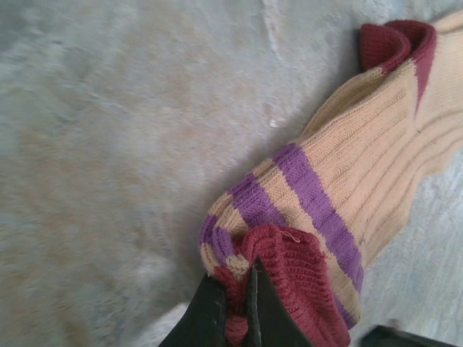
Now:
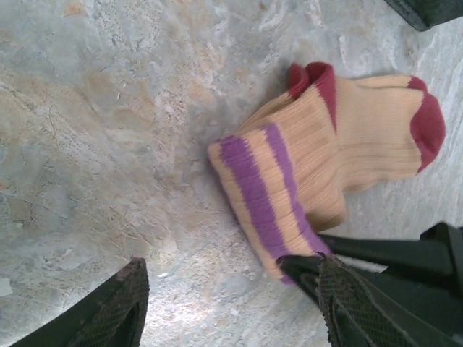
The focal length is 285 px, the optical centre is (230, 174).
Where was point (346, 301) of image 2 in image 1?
on the gripper
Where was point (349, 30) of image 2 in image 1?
out of view
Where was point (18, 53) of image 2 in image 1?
out of view
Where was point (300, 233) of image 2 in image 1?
moved
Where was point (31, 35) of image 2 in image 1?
out of view
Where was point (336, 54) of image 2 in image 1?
[255, 32]
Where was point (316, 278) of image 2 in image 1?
moved
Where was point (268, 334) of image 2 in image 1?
out of view
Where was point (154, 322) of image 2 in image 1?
out of view
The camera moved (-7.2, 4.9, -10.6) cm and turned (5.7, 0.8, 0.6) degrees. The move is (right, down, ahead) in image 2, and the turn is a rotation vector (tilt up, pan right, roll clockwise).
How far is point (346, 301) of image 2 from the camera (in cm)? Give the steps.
Match in image 1: it moves with the camera, so can't triangulate
Depth by eye: about 7.5 cm
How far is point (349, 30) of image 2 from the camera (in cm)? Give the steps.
Match in image 1: out of view, so can't triangulate
Depth by eye: about 21.9 cm
